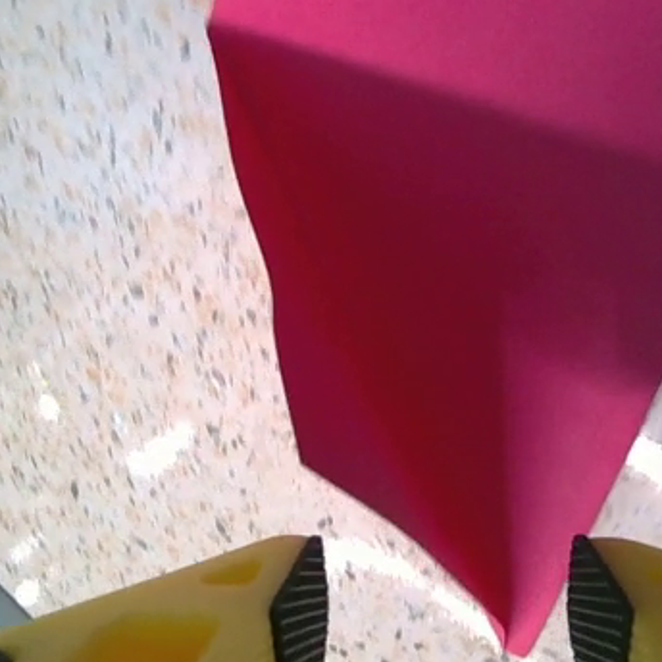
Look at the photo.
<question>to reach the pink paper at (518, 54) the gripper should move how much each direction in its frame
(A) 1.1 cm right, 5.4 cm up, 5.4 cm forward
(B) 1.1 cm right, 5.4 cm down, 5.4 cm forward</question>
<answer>(A)</answer>
